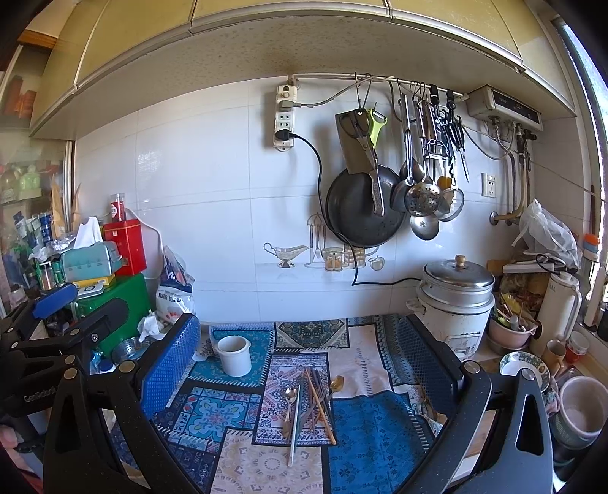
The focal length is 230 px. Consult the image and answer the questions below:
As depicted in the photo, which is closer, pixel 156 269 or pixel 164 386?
pixel 164 386

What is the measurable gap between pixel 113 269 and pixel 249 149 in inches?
22.33

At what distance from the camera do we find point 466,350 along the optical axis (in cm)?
47.9

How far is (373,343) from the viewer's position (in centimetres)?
69.2

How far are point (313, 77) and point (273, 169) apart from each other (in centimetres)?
30.3

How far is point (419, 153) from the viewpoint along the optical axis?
53.7cm

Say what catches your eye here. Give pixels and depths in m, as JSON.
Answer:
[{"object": "cup", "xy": [235, 355], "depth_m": 0.549}, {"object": "white rice cooker", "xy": [454, 303], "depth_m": 0.483}]

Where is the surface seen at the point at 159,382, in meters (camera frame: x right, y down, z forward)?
(-0.051, 0.049, 0.066)

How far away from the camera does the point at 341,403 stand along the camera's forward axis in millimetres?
474

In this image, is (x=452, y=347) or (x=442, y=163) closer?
(x=452, y=347)

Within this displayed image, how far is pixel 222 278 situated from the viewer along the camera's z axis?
74.0 cm

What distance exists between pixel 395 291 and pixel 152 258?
2.808 ft

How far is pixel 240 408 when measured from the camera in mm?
461

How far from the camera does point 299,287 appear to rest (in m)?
0.74

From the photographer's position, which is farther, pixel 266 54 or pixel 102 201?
pixel 102 201

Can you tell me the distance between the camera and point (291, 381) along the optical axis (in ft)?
1.85

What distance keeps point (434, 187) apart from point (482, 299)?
1.067 ft

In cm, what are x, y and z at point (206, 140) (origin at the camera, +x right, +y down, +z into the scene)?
(-28.4, -34.6, 63.2)
